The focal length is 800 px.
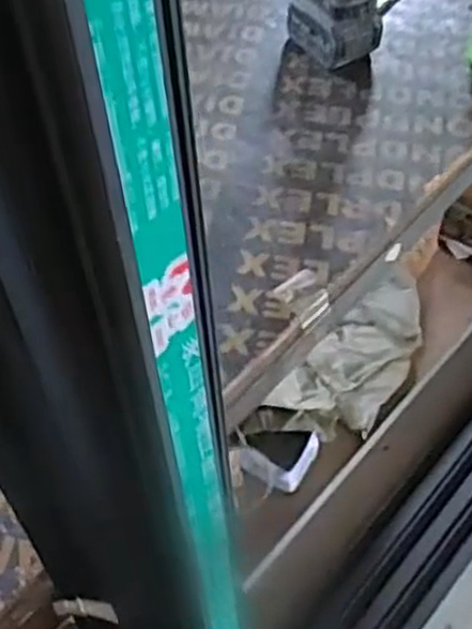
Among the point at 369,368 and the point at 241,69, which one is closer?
the point at 241,69

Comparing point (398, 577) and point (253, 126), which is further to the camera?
point (398, 577)

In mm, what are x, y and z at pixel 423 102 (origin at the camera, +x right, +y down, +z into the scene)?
(237, -270, 1060)

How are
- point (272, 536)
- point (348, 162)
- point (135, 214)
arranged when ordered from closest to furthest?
point (135, 214) → point (348, 162) → point (272, 536)

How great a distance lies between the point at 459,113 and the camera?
1.050 m

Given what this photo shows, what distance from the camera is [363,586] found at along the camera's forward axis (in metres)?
1.497

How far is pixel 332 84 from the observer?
3.556 feet

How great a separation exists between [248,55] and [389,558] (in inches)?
37.72

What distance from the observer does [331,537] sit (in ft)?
4.950

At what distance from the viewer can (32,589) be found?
2.116ft

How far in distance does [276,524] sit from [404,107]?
2.442 ft

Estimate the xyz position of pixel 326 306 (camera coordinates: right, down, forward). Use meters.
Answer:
(0.095, -0.007, 0.856)

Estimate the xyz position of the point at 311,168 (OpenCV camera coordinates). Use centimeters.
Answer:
(9.0, -17.4, 98.0)

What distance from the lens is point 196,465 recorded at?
1.083ft

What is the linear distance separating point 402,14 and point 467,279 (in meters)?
0.767

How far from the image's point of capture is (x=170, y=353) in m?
0.271

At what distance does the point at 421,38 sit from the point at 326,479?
0.761m

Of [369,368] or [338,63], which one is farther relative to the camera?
[369,368]

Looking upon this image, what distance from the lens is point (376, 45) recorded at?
43.52 inches

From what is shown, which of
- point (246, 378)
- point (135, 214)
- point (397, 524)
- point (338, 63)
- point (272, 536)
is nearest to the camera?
point (135, 214)

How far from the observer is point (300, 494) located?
4.730 feet

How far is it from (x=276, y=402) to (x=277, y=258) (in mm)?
601

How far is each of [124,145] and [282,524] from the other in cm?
129.1
